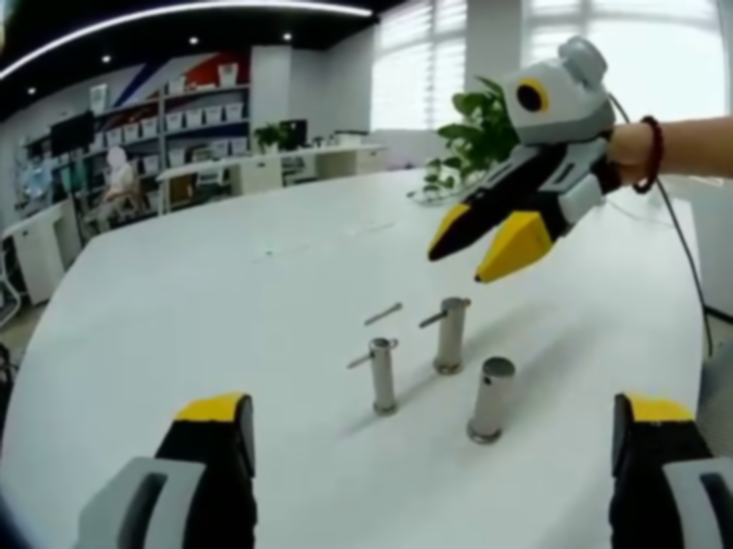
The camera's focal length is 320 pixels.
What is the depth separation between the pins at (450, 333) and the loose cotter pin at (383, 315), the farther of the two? 10.1 cm
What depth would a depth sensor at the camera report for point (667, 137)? 15.1 cm
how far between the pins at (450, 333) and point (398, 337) 7.7 cm
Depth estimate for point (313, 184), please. 109.4 cm
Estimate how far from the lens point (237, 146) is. 440.5 cm
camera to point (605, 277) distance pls 37.4 cm
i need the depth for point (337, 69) 438.6 cm
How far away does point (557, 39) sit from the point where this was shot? 166.2 cm
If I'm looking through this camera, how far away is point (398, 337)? 30.4 cm
